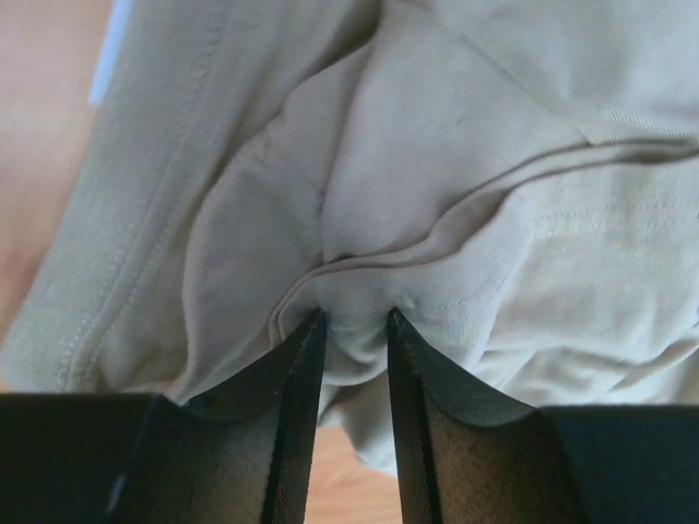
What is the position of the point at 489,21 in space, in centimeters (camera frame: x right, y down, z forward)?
(3.6, -6.6, 11.5)

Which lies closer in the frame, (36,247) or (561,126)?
(36,247)

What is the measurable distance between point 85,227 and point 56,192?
0.036ft

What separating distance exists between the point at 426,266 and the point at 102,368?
109 millimetres

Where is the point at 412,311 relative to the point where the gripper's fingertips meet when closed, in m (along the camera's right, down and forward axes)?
(0.021, -0.003, 0.006)

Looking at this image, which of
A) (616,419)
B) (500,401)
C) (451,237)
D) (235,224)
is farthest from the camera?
(451,237)

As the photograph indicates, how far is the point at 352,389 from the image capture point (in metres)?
0.17

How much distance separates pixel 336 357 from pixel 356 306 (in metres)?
0.03

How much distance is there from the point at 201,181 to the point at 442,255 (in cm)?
8.3

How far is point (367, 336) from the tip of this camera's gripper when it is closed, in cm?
1.0

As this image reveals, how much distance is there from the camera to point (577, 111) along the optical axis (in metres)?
0.14

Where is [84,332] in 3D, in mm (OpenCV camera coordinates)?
(-78, 19, 121)

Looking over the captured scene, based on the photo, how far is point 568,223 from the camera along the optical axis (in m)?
0.16

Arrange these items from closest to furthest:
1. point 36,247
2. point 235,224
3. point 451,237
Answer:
point 36,247, point 235,224, point 451,237

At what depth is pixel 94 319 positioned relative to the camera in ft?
0.40

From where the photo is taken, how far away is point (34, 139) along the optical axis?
9.2cm

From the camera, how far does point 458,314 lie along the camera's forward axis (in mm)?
158

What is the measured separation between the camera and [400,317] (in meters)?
0.14

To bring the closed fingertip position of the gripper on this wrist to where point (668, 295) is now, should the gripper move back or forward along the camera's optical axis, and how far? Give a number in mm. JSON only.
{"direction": "forward", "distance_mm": 25}

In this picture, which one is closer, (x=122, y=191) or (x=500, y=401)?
(x=500, y=401)

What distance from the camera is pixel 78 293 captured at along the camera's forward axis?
0.378ft

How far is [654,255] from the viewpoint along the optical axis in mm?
166

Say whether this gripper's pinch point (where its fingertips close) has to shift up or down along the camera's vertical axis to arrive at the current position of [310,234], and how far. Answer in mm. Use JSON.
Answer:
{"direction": "up", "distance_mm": 30}

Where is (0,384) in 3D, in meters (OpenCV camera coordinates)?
(-0.100, 0.033, 0.118)

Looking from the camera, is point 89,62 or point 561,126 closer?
point 89,62

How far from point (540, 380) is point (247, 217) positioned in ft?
0.52

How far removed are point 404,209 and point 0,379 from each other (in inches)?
4.99
